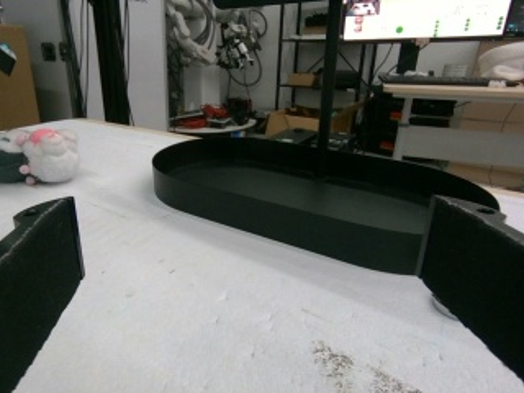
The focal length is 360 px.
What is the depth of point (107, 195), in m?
0.348
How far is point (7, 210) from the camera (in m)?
0.318
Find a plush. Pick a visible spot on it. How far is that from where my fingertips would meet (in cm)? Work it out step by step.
Where the fingertips would meet: at (239, 216), depth ≈ 11.2 cm
Plush: at (27, 156), depth ≈ 36.0 cm
Ahead = object depth - fingertip depth = 36.0 - 11.2 = 24.8 cm
Right of the fingertips ≈ -19.6 cm
Down from the fingertips ≈ -4.7 cm
Distance = √(ahead² + right² + down²) = √(24.8² + (-19.6)² + (-4.7)²) = 32.0 cm
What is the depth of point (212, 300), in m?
0.203
